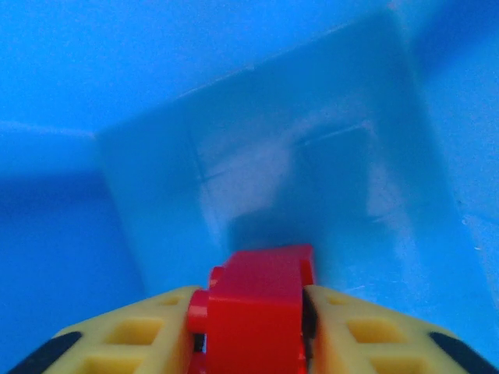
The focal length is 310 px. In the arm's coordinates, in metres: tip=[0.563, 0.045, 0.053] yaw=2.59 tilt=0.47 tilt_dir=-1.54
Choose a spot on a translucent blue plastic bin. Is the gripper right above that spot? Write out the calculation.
Translucent blue plastic bin: pixel (296, 172)
Going straight down, the gripper lands at: (254, 299)
Error right in the picture ≈ 0.010 m
Error up in the picture ≈ 0.038 m
Picture right, in the arm's axes = (cos(yaw), sin(yaw)) = (cos(2.59), sin(2.59)) = (-0.852, 0.524)
Picture up, in the arm's axes = (-sin(yaw), cos(yaw)) = (-0.524, -0.852)
Move = error right × picture right + error up × picture up = 0.010 × (-0.852, 0.524) + 0.038 × (-0.524, -0.852) = (-0.028, -0.027) m
Target = tip + move = (0.563, 0.045) + (-0.028, -0.027) = (0.535, 0.018) m
Length of the move = √((-0.028)² + (-0.027)²) = 0.039 m
Lined up (within 0.02 m)? 0.039 ≥ 0.02, so no
